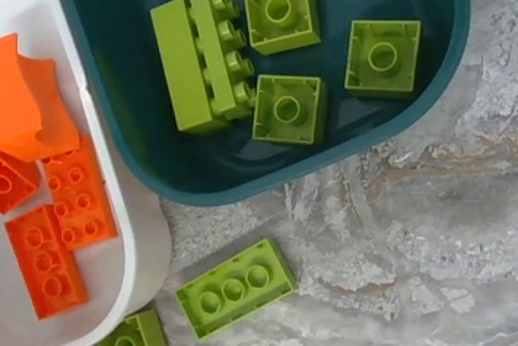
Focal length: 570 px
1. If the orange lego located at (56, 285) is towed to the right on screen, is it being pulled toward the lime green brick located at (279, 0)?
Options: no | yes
yes
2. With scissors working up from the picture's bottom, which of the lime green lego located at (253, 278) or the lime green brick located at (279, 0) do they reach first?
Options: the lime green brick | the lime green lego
the lime green lego
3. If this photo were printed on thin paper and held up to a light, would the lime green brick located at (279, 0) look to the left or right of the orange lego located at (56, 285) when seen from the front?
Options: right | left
right
